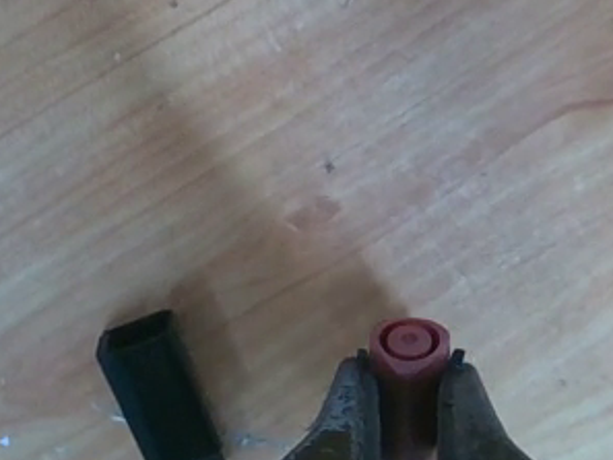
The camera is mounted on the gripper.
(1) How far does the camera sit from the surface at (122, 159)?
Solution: 14.6 centimeters
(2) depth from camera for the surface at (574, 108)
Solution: 15.4 centimeters
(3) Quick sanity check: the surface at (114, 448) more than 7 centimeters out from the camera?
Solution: yes
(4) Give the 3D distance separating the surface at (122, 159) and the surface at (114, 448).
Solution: 5.0 centimeters
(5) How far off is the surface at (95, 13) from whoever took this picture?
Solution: 14.0 centimeters
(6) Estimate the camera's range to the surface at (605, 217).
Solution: 16.0 centimeters
